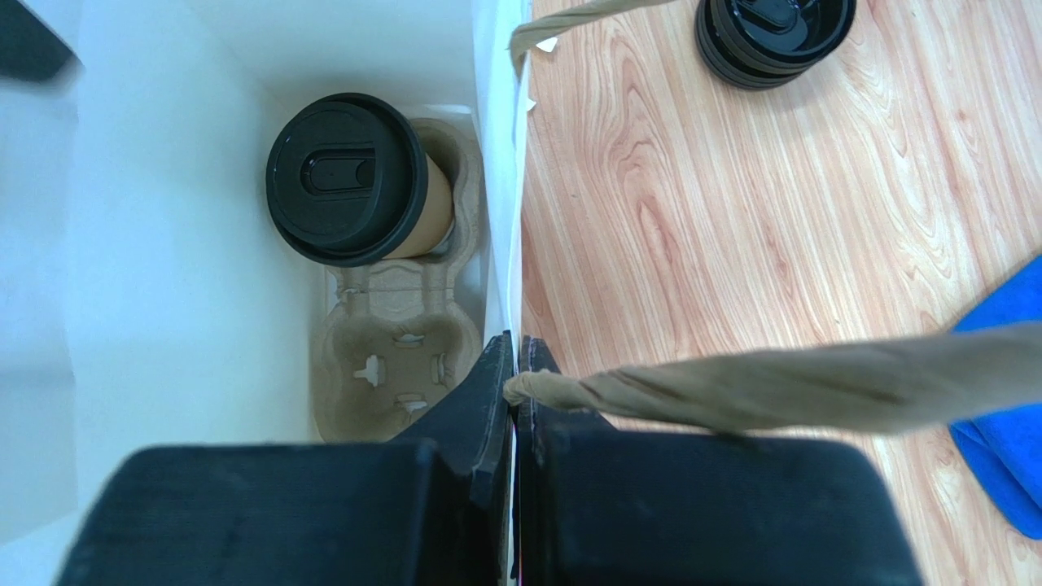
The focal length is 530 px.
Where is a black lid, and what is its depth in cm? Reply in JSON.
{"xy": [348, 159], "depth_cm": 25.3}
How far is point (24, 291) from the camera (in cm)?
15.5
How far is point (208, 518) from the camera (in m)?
0.03
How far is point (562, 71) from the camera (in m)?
0.38
